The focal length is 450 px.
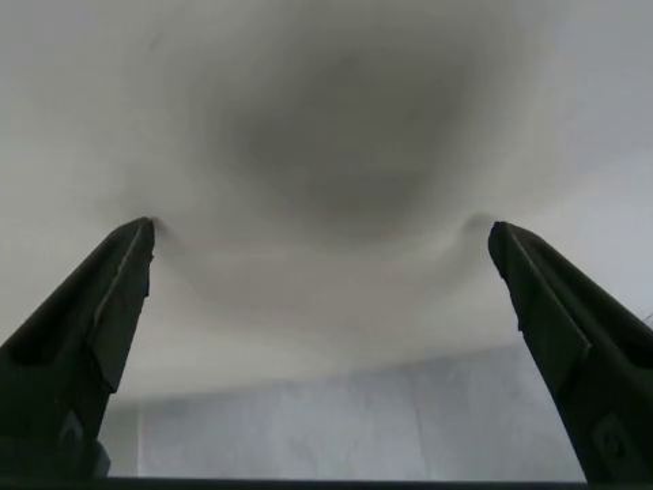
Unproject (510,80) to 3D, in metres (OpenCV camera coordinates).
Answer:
(0.050, -0.045, 0.126)

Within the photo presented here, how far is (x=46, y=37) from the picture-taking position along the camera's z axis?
0.312 ft

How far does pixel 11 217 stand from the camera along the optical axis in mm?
145

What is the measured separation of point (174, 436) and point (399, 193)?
873 mm

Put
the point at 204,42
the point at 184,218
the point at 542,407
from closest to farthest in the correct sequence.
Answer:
the point at 204,42
the point at 184,218
the point at 542,407

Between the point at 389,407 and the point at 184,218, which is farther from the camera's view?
the point at 389,407

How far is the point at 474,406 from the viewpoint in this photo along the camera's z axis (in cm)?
64.6

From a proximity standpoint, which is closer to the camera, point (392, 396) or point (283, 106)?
point (283, 106)

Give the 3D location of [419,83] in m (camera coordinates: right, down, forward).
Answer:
(0.025, -0.044, 0.124)

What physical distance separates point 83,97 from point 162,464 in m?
0.930

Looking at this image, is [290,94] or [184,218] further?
[184,218]

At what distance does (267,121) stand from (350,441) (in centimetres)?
67.6

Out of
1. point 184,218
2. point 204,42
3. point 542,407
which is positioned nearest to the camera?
point 204,42

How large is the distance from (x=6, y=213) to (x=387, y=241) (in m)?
0.148

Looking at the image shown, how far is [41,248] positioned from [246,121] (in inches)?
4.05

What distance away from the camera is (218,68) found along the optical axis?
112 mm

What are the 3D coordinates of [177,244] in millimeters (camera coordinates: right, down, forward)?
(-62, 0, 182)

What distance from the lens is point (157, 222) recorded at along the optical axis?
0.544 feet

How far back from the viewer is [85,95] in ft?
0.368

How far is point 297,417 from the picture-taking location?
2.505 ft

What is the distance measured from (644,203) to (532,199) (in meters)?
0.059

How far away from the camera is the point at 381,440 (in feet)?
2.260

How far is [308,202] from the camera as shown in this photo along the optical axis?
0.166 m
